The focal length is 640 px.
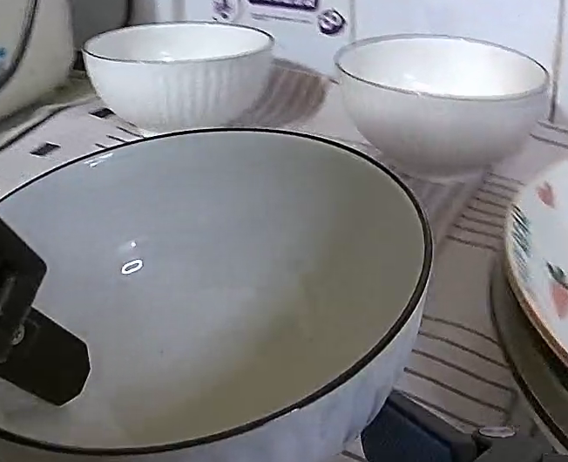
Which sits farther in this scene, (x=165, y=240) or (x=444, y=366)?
(x=444, y=366)

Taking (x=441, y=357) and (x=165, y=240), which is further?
(x=441, y=357)

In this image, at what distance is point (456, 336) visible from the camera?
241 millimetres

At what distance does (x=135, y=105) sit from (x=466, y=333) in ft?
0.746

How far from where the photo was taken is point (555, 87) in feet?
1.327

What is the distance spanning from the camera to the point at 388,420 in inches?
4.61

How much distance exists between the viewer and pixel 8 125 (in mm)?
440

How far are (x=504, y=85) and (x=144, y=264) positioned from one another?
0.895ft

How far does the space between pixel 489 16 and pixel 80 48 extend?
0.360 meters

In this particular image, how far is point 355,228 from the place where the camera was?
6.06 inches

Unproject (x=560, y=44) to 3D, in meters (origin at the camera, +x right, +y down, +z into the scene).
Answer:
(0.186, -0.120, 0.390)

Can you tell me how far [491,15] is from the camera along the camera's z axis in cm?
40.4

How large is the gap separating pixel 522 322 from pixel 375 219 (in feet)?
0.213

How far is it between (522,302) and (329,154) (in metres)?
0.070

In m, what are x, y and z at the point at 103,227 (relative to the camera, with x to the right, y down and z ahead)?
(-0.048, -0.001, 0.170)

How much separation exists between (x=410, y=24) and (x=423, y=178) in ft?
0.466

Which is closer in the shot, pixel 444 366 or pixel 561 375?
pixel 561 375

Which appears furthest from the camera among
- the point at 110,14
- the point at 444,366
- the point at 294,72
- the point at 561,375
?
the point at 110,14

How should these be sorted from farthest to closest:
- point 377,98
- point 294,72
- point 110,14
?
point 110,14 > point 294,72 > point 377,98

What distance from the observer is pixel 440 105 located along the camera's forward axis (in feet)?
0.976

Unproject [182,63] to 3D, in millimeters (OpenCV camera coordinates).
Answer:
(-53, -91, 341)

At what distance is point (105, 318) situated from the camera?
161 millimetres

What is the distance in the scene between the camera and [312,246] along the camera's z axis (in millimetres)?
162
